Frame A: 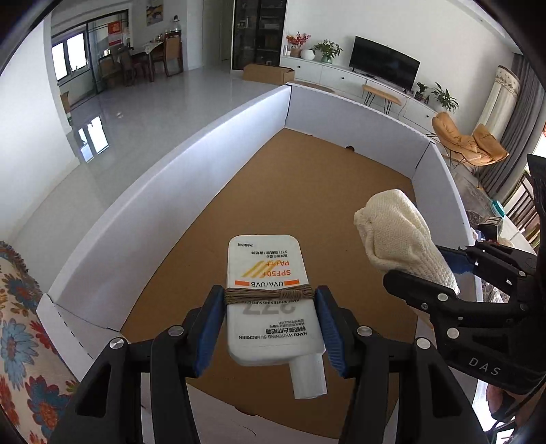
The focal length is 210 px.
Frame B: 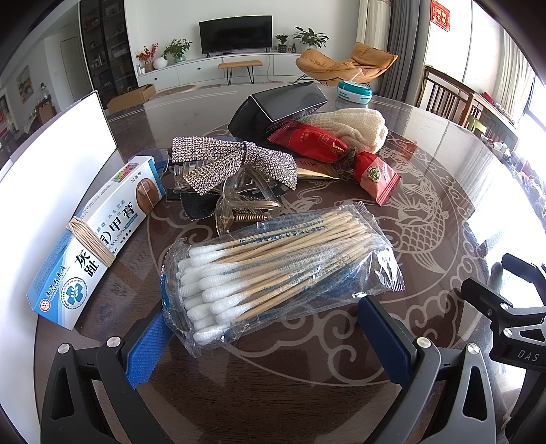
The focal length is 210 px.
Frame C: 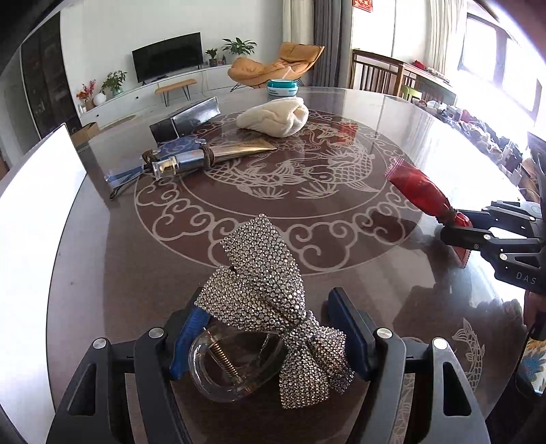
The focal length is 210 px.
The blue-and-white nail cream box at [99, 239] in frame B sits 111 millimetres from the camera.
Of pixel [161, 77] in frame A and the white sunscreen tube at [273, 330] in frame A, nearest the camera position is the white sunscreen tube at [273, 330] in frame A.
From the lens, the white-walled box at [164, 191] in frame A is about 163 millimetres away.
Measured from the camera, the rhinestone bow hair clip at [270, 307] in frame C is 82 millimetres away.
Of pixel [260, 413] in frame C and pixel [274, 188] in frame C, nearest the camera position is pixel [260, 413] in frame C.
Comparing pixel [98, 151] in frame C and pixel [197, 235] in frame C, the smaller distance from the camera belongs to pixel [197, 235] in frame C.
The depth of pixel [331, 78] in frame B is 1275 millimetres.
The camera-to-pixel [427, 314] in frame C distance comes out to 113 millimetres.
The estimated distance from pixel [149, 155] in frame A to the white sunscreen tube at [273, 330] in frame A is 1689 millimetres.
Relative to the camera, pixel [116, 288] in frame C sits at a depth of 129 millimetres.
